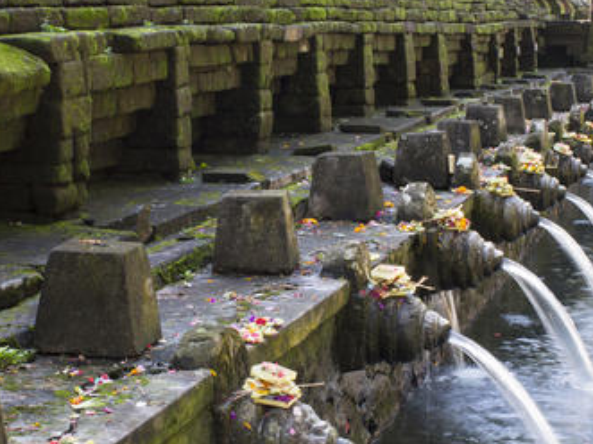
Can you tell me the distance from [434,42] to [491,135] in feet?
20.6

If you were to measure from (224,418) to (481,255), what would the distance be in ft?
11.5

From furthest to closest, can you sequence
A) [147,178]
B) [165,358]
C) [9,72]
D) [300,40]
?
[300,40] > [147,178] > [9,72] > [165,358]

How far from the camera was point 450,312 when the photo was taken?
868 cm

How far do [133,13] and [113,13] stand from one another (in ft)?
1.01

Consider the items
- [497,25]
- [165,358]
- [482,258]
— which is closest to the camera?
[165,358]

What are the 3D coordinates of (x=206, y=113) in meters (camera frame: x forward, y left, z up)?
(10.57, 0.76, 0.92)

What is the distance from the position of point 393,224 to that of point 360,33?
256 inches

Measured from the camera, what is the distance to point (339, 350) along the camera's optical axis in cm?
631

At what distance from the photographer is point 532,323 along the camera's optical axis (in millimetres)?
10190

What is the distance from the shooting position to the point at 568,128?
51.2 ft

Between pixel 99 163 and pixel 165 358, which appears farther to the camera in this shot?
pixel 99 163

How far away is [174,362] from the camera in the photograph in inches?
181

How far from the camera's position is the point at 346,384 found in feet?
21.4

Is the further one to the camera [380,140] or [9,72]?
[380,140]

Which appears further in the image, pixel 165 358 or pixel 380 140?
pixel 380 140

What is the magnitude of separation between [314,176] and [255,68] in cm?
262

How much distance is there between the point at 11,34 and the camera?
7.22 metres

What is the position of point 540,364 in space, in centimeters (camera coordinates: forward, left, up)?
(896, -178, -104)

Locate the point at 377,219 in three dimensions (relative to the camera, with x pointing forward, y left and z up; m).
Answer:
(8.27, -0.54, 0.02)

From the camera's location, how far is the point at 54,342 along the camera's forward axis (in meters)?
4.85

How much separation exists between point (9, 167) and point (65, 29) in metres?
1.04

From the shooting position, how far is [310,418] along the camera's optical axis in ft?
15.3
